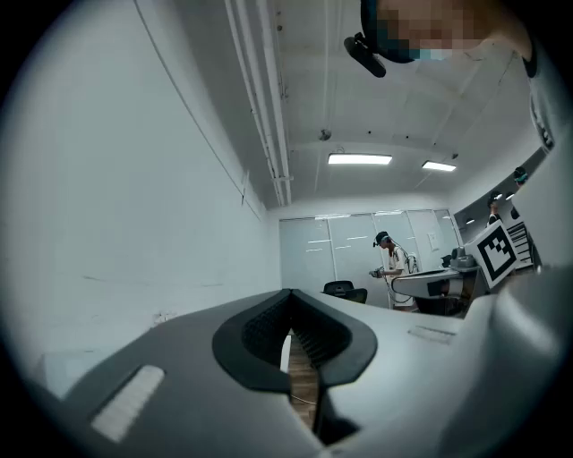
* **depth order the surface at x=222, y=113 vs the surface at x=332, y=266 - farther:** The surface at x=332, y=266.
* **est. distance the surface at x=198, y=176 to the surface at x=332, y=266:** 255 centimetres.
* **the surface at x=198, y=176/the surface at x=309, y=209 farther from lens:** The surface at x=309, y=209.
* **the surface at x=312, y=284 range from camera:** 245 centimetres.
* **distance between the surface at x=309, y=209 and the surface at x=375, y=139:** 214 centimetres.
* **distance the surface at x=226, y=157 to the surface at x=312, y=284:** 244 centimetres.
* **distance camera to the surface at x=375, y=139:** 230 centimetres.
